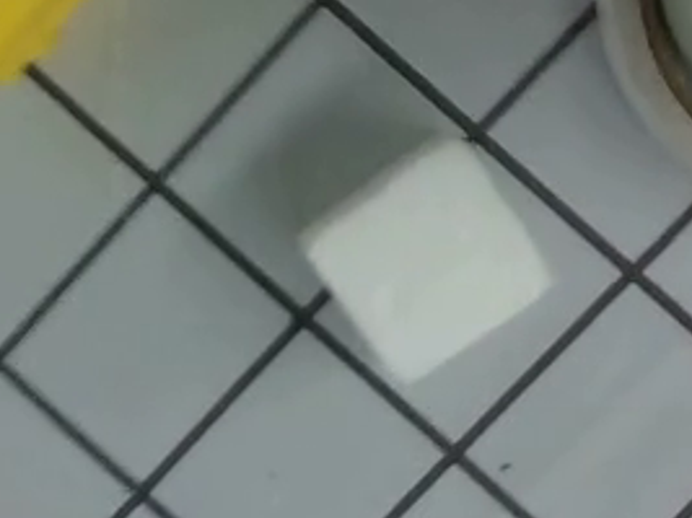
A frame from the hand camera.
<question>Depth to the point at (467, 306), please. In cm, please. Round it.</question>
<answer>28cm.</answer>
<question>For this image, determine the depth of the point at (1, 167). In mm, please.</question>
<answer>308mm.</answer>
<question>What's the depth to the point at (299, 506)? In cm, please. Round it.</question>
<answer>31cm.</answer>
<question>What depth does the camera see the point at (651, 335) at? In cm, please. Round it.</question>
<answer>31cm.</answer>
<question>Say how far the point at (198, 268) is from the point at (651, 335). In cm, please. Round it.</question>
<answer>9cm.</answer>
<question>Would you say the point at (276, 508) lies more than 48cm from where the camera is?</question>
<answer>No.</answer>
